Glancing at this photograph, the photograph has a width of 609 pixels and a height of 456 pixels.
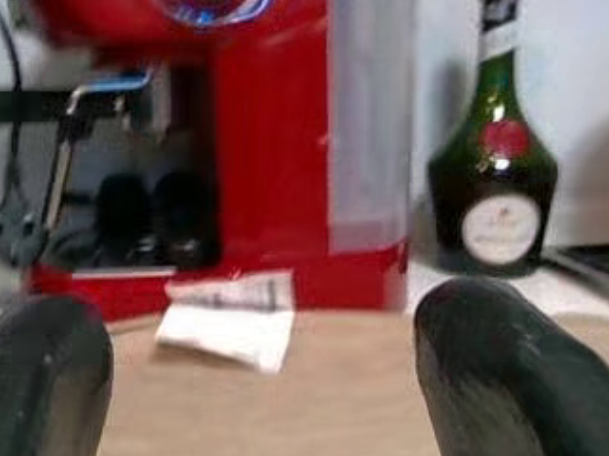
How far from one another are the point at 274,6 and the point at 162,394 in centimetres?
22.4

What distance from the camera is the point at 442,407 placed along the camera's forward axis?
96mm

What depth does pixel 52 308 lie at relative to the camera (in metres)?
0.089

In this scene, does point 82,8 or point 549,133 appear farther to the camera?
point 549,133

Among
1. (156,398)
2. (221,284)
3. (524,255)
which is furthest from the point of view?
(524,255)

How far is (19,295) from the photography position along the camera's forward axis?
0.477 metres

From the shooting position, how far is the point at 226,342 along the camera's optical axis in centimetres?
41.2

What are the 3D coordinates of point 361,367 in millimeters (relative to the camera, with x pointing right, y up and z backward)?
(29, -73, -410)

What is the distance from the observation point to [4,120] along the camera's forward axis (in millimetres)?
476

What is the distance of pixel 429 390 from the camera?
101 mm

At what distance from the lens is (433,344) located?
0.096 m

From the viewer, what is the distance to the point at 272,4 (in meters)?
0.440

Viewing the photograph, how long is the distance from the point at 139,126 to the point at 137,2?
3.70 inches

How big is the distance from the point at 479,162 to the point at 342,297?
0.587 ft

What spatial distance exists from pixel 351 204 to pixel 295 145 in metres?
0.052

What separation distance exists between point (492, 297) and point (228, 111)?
0.375 metres

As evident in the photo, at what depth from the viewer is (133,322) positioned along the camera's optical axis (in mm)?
442

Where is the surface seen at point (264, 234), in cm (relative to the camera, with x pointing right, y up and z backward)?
(-2.5, -0.4, -46.9)

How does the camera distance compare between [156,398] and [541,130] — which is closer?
[156,398]

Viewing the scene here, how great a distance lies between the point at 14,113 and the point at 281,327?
8.54 inches

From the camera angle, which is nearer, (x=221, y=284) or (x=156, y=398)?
(x=156, y=398)

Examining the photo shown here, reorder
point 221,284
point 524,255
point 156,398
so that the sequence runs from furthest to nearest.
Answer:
point 524,255
point 221,284
point 156,398

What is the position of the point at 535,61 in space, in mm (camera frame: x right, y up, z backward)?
(190, 138, -679)
